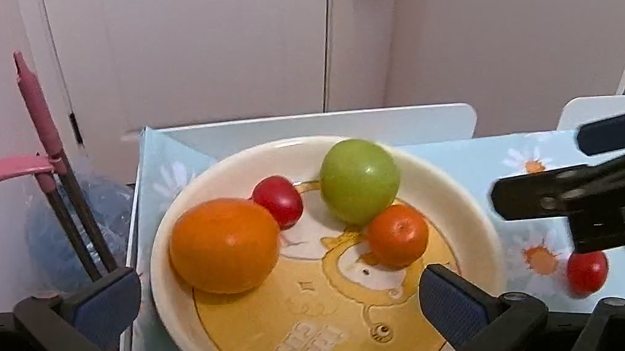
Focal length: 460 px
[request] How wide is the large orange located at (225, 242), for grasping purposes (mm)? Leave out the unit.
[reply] 59
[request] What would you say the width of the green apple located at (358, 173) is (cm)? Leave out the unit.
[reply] 5.1
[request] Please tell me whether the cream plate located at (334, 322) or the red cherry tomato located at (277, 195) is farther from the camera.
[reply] red cherry tomato
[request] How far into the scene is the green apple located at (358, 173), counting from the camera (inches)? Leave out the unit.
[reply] 10.7
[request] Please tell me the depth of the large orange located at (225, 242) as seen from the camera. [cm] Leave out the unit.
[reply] 22.9
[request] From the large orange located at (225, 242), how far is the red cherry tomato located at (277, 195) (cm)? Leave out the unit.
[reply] 6.8
